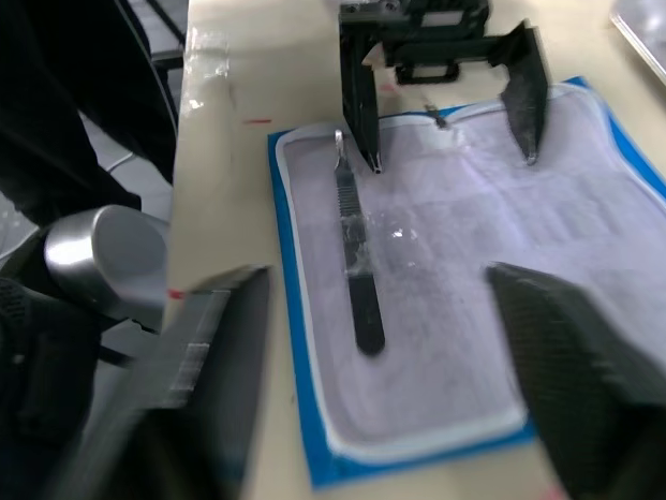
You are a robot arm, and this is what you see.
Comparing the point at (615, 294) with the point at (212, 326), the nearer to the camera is the point at (212, 326).
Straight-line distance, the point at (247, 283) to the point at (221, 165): 152 mm.
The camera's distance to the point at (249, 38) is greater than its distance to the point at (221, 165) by 75 mm.
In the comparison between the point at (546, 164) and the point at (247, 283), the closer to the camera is the point at (247, 283).
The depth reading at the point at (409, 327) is 165 mm.
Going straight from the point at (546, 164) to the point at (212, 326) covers 200 mm.
